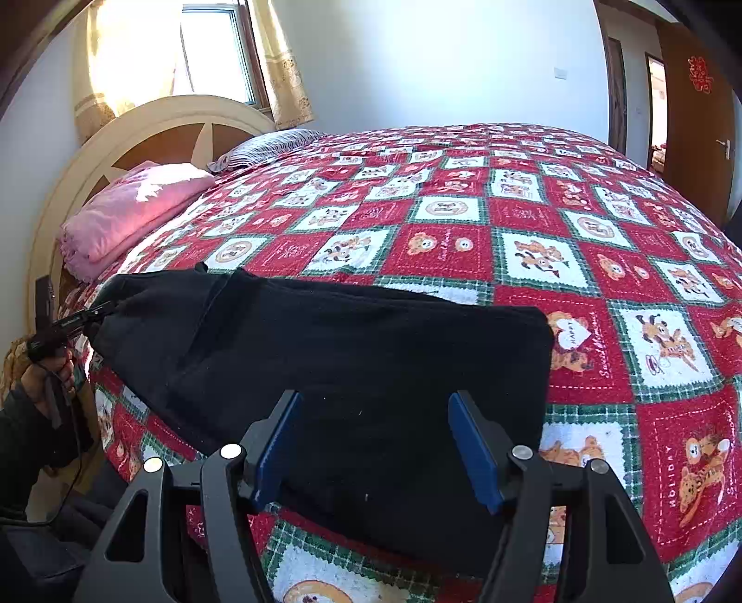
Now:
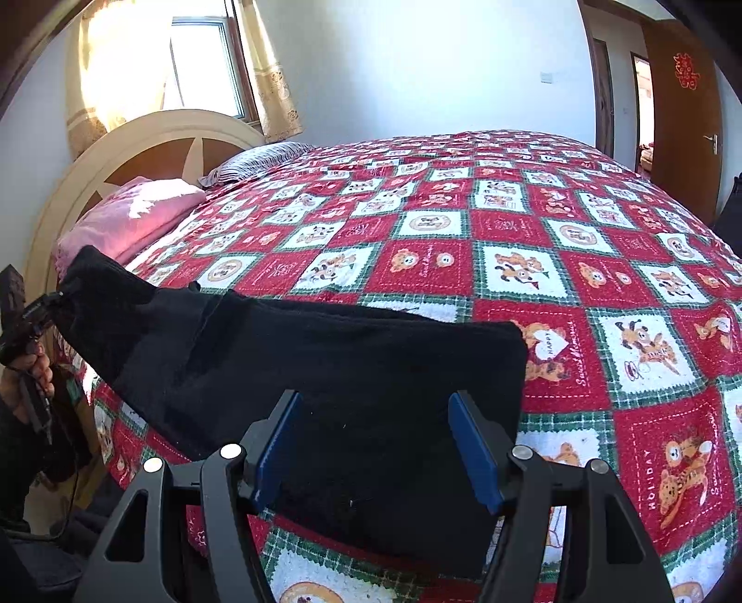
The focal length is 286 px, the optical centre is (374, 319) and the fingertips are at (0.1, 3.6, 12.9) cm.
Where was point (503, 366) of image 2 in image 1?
[529, 353]
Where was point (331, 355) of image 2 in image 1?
[341, 341]
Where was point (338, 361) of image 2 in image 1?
[348, 347]
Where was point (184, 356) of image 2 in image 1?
[188, 341]
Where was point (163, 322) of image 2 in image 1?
[168, 307]
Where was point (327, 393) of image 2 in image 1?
[333, 384]
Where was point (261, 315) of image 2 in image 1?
[271, 295]
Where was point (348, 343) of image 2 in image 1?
[361, 327]
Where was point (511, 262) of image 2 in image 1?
[531, 250]
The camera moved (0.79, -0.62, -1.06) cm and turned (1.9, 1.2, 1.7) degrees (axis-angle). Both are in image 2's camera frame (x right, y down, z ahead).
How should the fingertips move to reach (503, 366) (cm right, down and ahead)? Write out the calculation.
Same point in image 1: (529, 353)
Lens distortion: too large to triangulate
Depth by eye ≈ 15.0 cm
Right of the camera ≈ 7.4 cm
Down from the camera ≈ 2.7 cm
Offset = (right, down, depth) − fingertips = (7.4, 2.7, 15.0) − (0.1, 3.6, 12.9) = (7.3, -0.9, 2.1) cm
Is that point where the fingertips would close? no
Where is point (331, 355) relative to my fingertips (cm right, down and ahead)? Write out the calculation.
Same point in image 1: (341, 341)
Lens distortion: small
With the camera's turn undone = (341, 341) rotated by (-1.9, -1.2, -1.7) degrees = (336, 352)
Parallax in x = 336 − 331 = 5 px, too small to triangulate
Depth by eye ≈ 18.6 cm
Right of the camera = (x − centre x) × depth / focal length = (331 − 374) × 18.6 / 286 = -2.8 cm
Down from the camera = (y − centre y) × depth / focal length = (355 − 319) × 18.6 / 286 = 2.3 cm
Offset = (right, down, depth) − fingertips = (-2.8, 2.3, 18.6) − (0.1, 3.6, 12.9) = (-2.9, -1.3, 5.7) cm
Is that point where the fingertips would close? no
